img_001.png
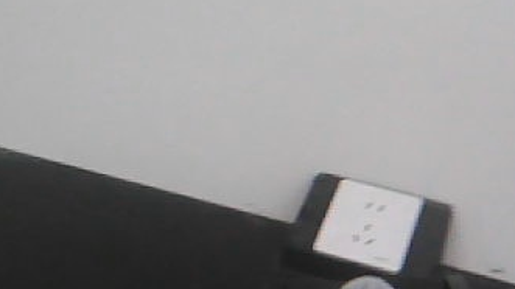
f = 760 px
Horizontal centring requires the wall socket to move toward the left.
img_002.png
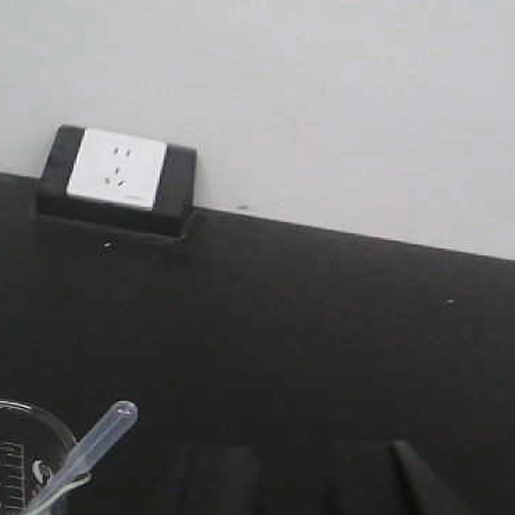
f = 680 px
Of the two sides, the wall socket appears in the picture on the left.
